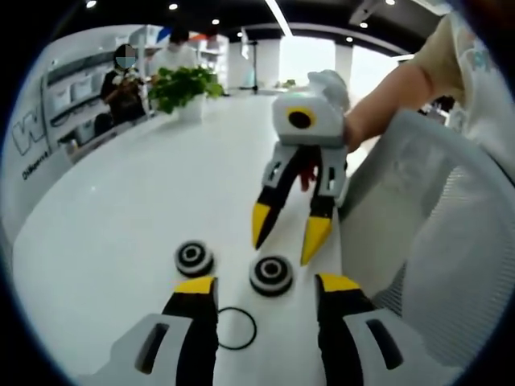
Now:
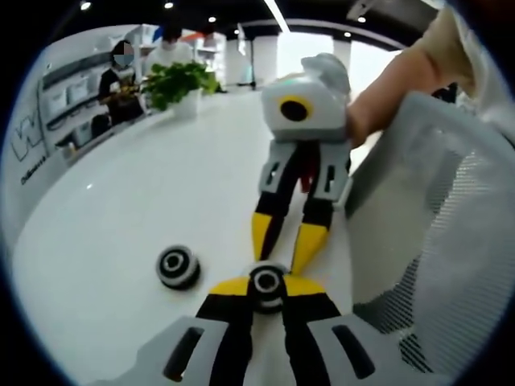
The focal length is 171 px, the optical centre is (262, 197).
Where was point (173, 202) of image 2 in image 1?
[185, 202]
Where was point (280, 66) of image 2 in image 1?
[281, 69]
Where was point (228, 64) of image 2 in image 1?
[231, 67]
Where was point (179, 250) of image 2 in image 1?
[195, 244]
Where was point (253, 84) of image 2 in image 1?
[255, 87]
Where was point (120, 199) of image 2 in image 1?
[131, 198]
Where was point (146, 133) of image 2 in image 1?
[151, 134]
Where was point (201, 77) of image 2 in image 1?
[206, 82]
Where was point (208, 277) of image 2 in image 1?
[219, 267]
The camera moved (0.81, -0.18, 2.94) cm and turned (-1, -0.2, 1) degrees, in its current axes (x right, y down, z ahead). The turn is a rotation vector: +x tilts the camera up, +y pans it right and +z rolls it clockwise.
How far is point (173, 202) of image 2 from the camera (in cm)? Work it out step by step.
Match in image 1: (185, 202)
Lens distortion: too large to triangulate
Depth by eye ≈ 22.7 cm
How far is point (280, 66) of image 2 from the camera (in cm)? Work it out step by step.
Match in image 1: (281, 69)
Lens distortion: too large to triangulate
Depth by eye ≈ 388.9 cm
